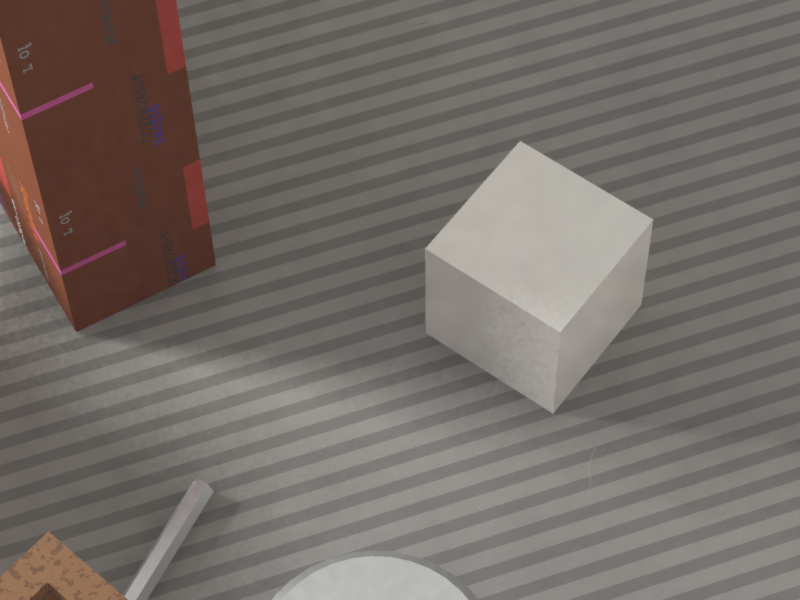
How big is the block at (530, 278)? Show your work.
Physical size ≈ 8.0 cm
Endpoints: (477, 364), (591, 184)
Size in the image = √((591 − 477)² + (364 − 184)²) = 213 px
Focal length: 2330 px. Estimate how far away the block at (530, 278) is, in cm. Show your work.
Depth = focal length × physical size / size in the image = 2330 × 8.0 / 213 = 87.5 cm
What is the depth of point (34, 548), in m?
0.64
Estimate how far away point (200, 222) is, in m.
0.86
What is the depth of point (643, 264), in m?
0.85
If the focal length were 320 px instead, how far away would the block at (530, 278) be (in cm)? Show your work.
Depth = focal length × physical size / size in the image = 320 × 8.0 / 213 = 12.0 cm
